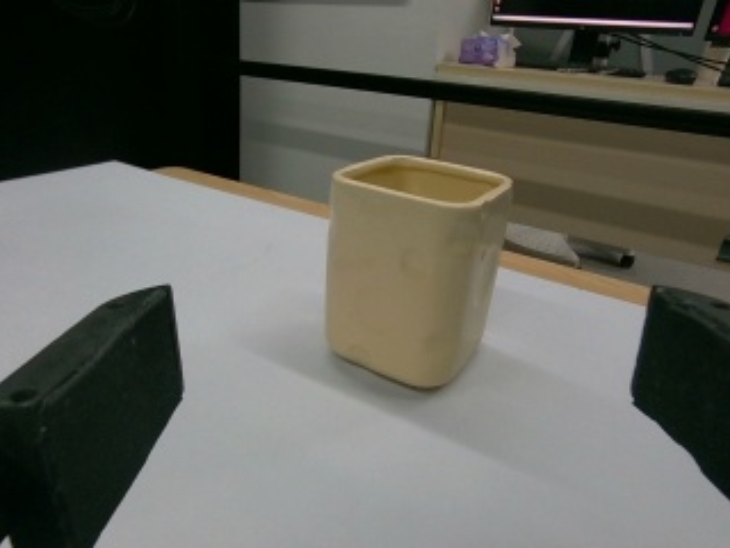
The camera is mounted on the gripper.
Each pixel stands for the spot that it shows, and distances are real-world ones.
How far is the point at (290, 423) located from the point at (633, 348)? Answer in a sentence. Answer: The point at (290, 423) and the point at (633, 348) are 0.229 m apart.
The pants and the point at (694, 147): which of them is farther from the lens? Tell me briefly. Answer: The camera can't see the pants from here.
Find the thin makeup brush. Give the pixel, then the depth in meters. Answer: I don't see any thin makeup brush in this image.
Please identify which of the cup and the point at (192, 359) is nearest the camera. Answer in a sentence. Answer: Comparing the cup with the point at (192, 359), the nearer to the camera is the cup.
